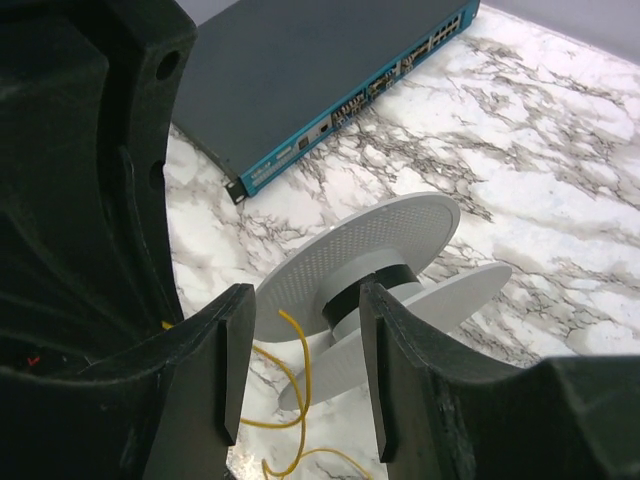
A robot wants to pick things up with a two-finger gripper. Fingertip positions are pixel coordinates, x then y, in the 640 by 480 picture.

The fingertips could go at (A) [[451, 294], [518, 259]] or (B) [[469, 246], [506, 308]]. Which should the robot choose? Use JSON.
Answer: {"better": "B", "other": "finger_hits_object"}

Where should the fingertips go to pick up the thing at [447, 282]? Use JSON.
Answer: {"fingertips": [[429, 266], [482, 316]]}

